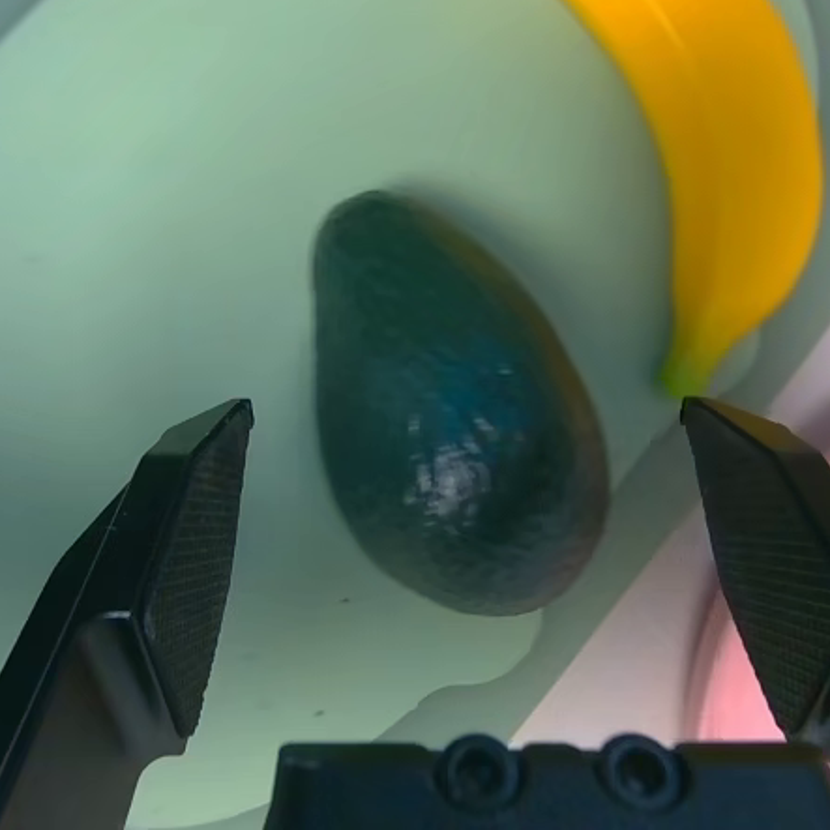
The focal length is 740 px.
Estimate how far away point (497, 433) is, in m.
0.132
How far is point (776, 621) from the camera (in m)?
0.093
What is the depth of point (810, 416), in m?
0.201
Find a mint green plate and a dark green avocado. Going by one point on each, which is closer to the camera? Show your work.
Mint green plate: at (70, 268), depth: about 16.3 cm
Dark green avocado: at (458, 422), depth: about 13.2 cm
Comparison: 13.2 < 16.3
Closer: dark green avocado
